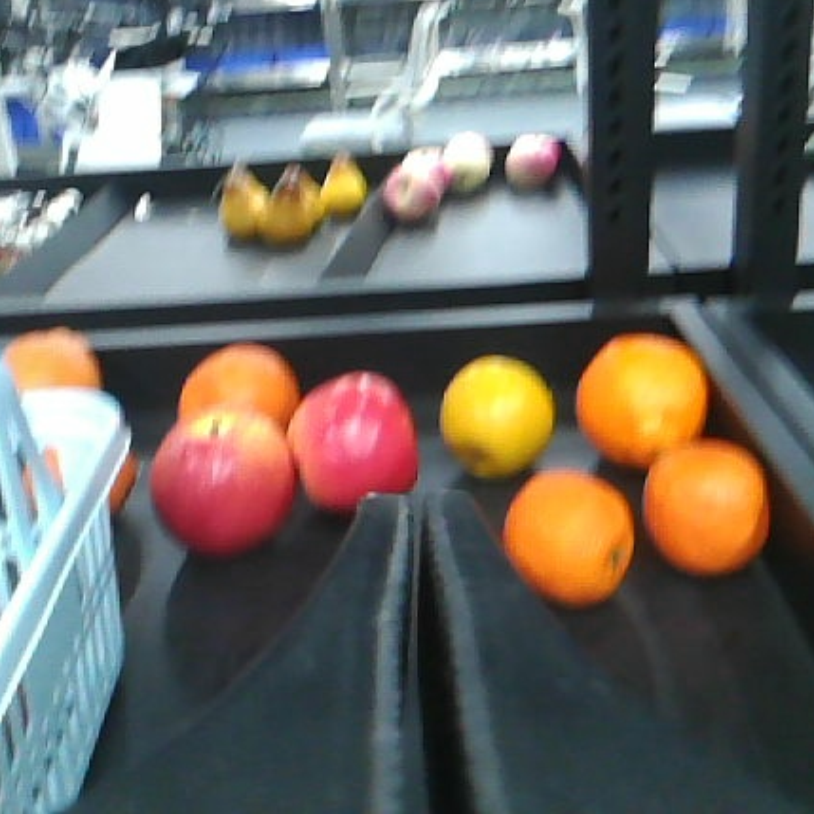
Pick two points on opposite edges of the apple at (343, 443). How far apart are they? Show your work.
Actual size ~ 8.5 cm
Edges: (296, 463), (412, 417)
Apparent size = sqrt((412 - 296)**2 + (463 - 417)**2) = 125 px
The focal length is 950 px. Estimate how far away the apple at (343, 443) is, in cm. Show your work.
Distance from the camera = focal length * actual size / apparent size = 950 * 8.5 / 125 = 64.6 cm
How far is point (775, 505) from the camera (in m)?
0.554
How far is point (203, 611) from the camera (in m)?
0.553
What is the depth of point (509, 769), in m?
0.064
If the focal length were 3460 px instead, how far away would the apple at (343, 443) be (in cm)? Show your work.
Distance from the camera = focal length * actual size / apparent size = 3460 * 8.5 / 125 = 235.3 cm
